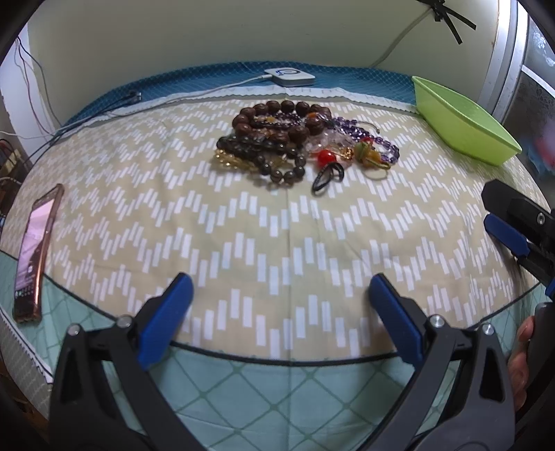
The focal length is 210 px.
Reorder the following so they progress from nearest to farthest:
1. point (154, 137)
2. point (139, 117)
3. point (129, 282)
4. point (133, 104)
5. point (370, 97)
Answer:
point (129, 282), point (154, 137), point (139, 117), point (370, 97), point (133, 104)

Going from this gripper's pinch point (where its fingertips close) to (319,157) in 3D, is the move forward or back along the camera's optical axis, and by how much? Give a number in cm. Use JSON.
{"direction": "forward", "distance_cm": 2.4}

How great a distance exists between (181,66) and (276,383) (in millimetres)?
519

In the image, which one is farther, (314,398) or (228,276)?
(228,276)

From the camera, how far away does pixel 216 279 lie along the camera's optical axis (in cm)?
11.0

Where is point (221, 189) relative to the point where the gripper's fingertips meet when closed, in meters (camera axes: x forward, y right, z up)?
(0.018, -0.041, 0.056)

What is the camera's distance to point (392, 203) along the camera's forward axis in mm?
141

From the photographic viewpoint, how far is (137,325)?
0.201 ft

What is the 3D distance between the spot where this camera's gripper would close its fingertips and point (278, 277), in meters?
0.019

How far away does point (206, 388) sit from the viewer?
0.076 metres

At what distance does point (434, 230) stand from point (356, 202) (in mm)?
65

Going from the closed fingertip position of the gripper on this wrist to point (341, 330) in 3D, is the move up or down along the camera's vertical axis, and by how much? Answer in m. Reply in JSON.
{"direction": "down", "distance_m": 0.021}

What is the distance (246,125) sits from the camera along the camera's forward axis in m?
0.158

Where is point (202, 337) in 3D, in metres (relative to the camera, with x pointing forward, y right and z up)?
(0.092, -0.039, -0.060)

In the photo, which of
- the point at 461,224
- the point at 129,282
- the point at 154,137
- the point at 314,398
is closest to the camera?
the point at 314,398

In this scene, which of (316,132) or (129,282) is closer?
(129,282)

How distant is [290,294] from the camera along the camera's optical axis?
4.18 inches

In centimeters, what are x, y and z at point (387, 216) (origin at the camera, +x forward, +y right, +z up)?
(13.4, 7.4, 0.2)

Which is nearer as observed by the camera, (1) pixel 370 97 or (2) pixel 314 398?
(2) pixel 314 398

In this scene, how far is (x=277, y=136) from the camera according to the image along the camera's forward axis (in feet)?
0.497

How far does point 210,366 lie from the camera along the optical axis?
0.273ft

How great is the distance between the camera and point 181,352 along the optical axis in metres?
0.086

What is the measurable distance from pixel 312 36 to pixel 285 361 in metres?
0.486

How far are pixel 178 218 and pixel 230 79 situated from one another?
302mm

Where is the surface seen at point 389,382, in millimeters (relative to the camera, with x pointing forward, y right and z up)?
(75, 56, -83)

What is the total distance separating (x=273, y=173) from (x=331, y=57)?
0.376 m

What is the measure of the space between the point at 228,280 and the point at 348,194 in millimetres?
98
